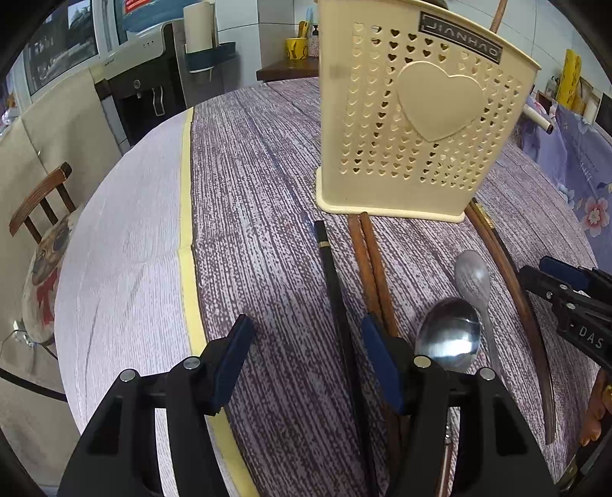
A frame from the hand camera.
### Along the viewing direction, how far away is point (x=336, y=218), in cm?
17 cm.

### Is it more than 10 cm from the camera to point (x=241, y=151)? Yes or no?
Yes.

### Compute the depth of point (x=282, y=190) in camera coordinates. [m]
0.19 m.

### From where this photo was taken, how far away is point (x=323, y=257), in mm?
150 mm.

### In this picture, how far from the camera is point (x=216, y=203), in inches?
7 in.

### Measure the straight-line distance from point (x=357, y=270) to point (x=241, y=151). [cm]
18 cm.

